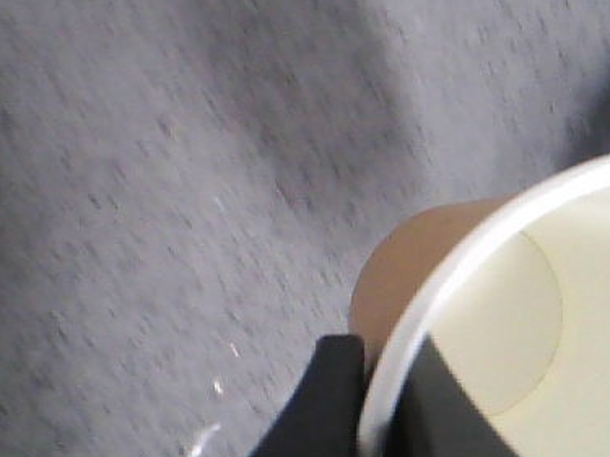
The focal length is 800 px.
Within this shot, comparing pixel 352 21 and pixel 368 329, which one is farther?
pixel 352 21

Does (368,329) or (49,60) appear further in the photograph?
(49,60)

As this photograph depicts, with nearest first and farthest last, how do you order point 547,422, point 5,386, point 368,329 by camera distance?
point 368,329, point 547,422, point 5,386

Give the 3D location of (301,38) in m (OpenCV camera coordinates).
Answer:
(-0.001, -0.077, 0.321)

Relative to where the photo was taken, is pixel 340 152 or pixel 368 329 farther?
pixel 340 152

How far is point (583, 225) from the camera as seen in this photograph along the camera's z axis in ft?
0.52

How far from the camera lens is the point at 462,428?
88 millimetres

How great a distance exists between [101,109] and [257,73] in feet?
0.20

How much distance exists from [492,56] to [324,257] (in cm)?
11.0

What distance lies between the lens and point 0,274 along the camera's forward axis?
0.31 metres

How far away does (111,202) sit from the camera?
0.32 m

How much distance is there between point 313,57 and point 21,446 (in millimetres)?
181

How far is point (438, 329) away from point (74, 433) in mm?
172

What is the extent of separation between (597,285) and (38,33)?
244 mm

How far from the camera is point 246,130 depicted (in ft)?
1.05

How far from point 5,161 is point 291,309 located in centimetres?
12.3

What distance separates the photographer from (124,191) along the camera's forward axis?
320 mm

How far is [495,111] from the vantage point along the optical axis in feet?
1.07

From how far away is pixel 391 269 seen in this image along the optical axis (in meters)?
0.16

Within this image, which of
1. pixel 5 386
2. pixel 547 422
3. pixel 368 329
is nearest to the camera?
pixel 368 329

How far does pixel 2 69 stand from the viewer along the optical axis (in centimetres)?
31.9

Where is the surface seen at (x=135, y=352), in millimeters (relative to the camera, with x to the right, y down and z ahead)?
(-63, 46, 313)

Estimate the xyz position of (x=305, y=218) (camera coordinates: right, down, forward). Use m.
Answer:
(0.000, -0.004, 0.326)
